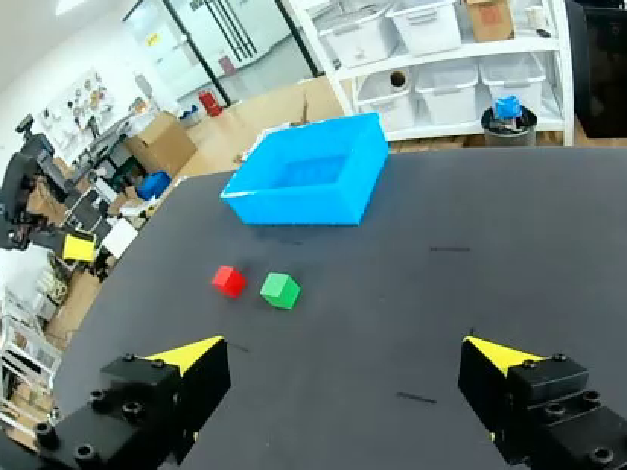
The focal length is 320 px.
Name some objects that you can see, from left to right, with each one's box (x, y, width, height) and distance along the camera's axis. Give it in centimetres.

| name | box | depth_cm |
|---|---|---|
| cardboard box | [125, 111, 71, 67] | 297.3 |
| red cube | [212, 266, 35, 32] | 40.1 |
| blue plastic bin | [221, 113, 167, 112] | 52.7 |
| green cube | [260, 272, 40, 38] | 35.0 |
| white plastic storage box | [320, 5, 79, 62] | 126.0 |
| white metal shelf | [336, 37, 223, 44] | 103.7 |
| white plastic storage box | [358, 71, 59, 63] | 153.4 |
| white metal shelf | [385, 85, 180, 56] | 128.5 |
| white plastic storage box | [415, 59, 64, 66] | 135.5 |
| white plastic storage box | [481, 53, 65, 63] | 125.6 |

